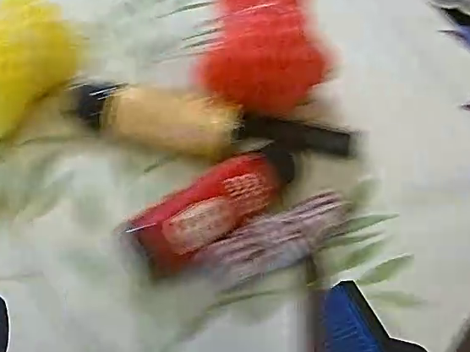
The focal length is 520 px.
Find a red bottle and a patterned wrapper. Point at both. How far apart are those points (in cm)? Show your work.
Red bottle: at (239, 186), depth ≈ 17.4 cm
Patterned wrapper: at (272, 243), depth ≈ 16.8 cm
Gap across the image ≈ 2.2 cm
Depth gap = 17.4 - 16.8 = 0.6 cm
Total distance = sqrt(gap across the image^2 + depth gap^2) = sqrt(2.2^2 + 0.6^2) = 2.3 cm
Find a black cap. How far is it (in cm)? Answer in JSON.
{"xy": [281, 159], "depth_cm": 18.8}
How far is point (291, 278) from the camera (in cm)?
17.3
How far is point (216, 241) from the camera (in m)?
0.17
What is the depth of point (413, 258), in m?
0.18
